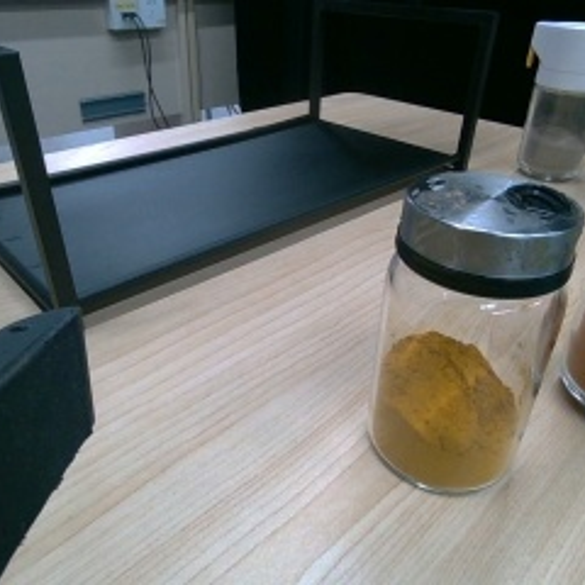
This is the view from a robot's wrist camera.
Moving the metal-lidded spice jar so it sits at the white-capped shaker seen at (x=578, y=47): farther from the camera, or closer to the camera?
=> Farther
Keeping the metal-lidded spice jar where it is, which way must the white-capped shaker be moved to reach it, right or left?
=> Left
The metal-lidded spice jar is the goal: which vertical direction on screen gets the white-capped shaker there?
=> Down
Is the metal-lidded spice jar narrow enough to fit between gripper fingers that open to 0.077m? Reply YES or NO.
=> YES
